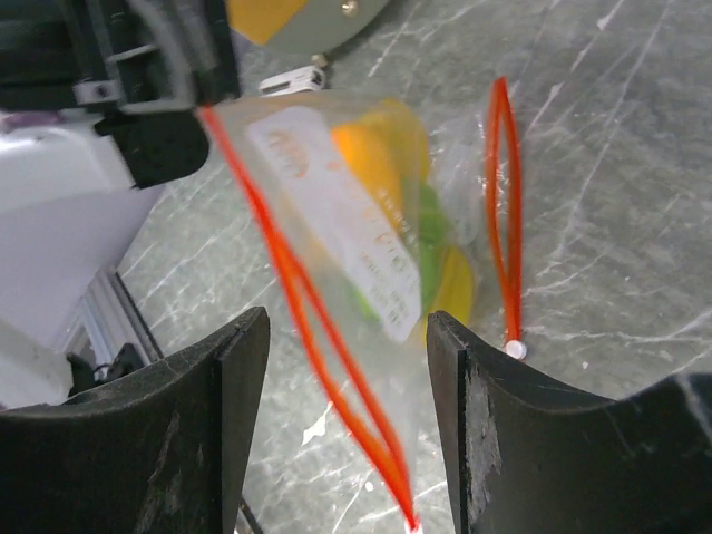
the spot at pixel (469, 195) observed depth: 430 millimetres.
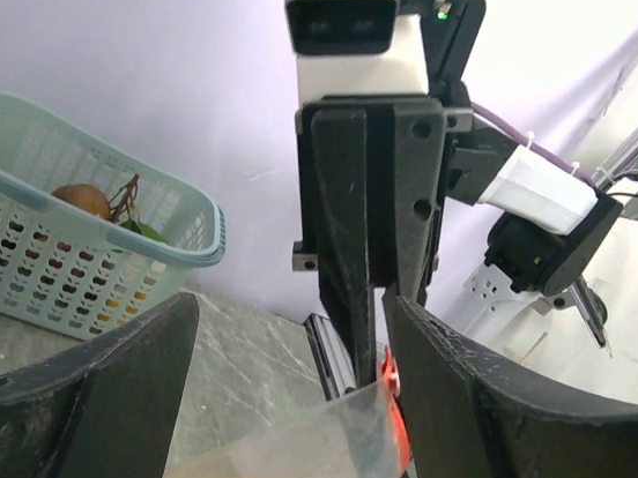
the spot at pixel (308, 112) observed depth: 197 millimetres.
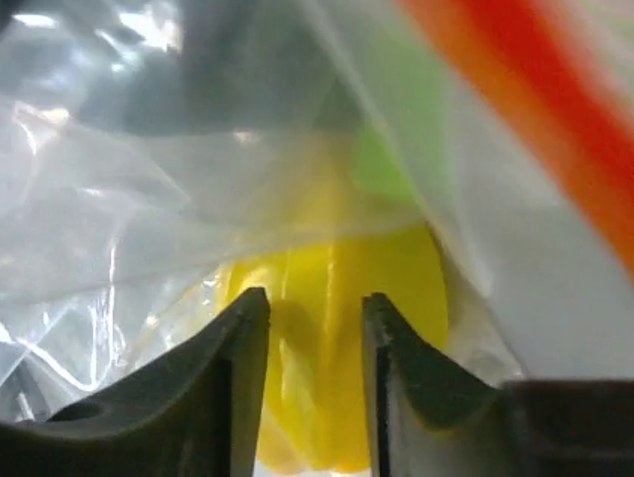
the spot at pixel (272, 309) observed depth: 153 millimetres.
